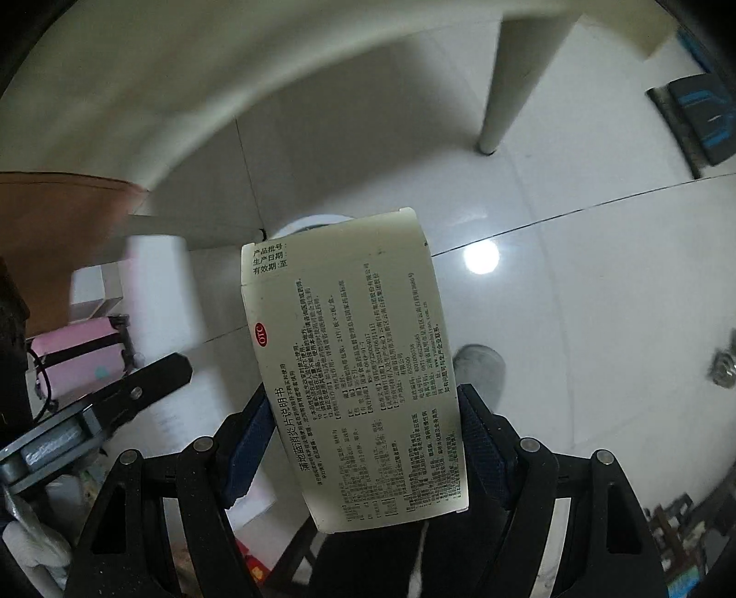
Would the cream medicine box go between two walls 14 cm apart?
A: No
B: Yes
B
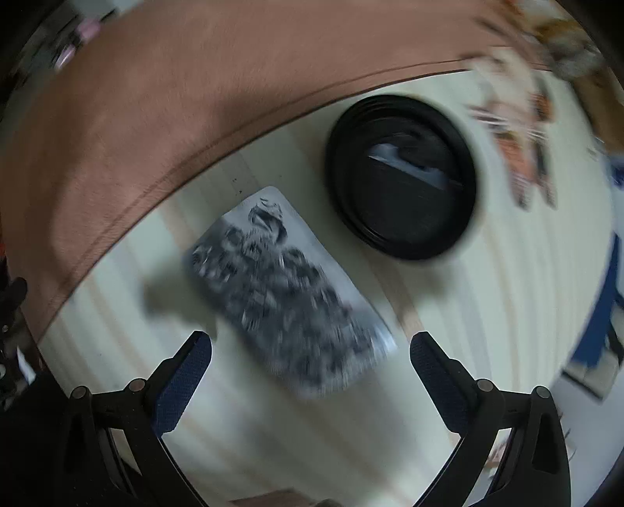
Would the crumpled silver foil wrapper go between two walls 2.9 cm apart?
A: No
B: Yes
A
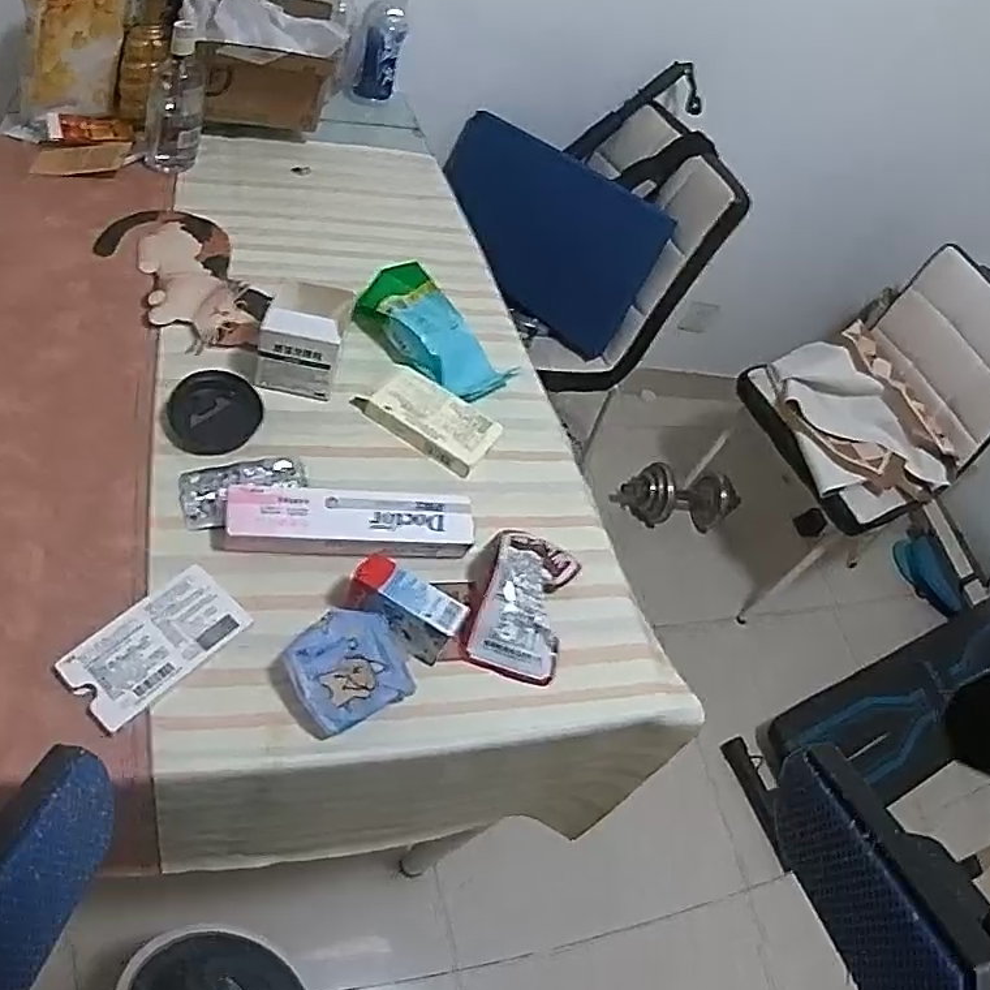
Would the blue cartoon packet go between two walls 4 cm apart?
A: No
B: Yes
A
